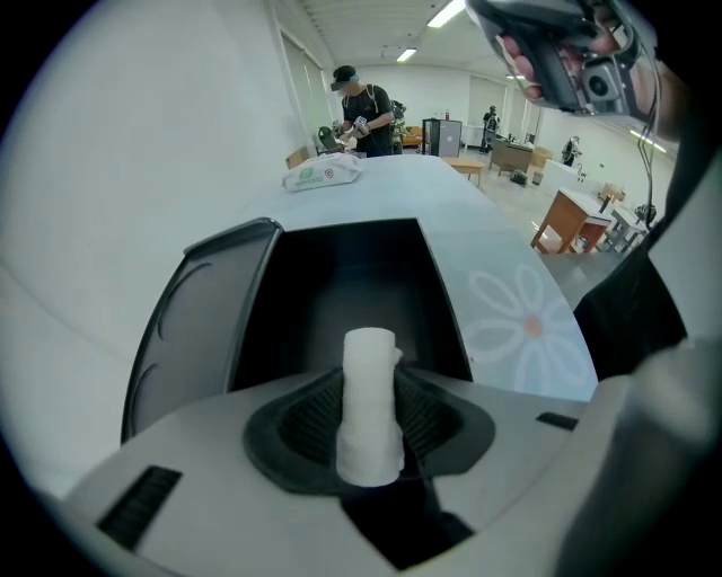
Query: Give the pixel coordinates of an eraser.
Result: No eraser in view.
Query: Checking: how far is the spot at pixel <256, 230> from my camera right now? Say it as you would aloud.
Result: One hundred forty-three millimetres.
Query: Compute the depth of the spot at pixel <252, 180> in camera coordinates. Say it as you would aloud.
Result: Six hundred seventy-four millimetres.
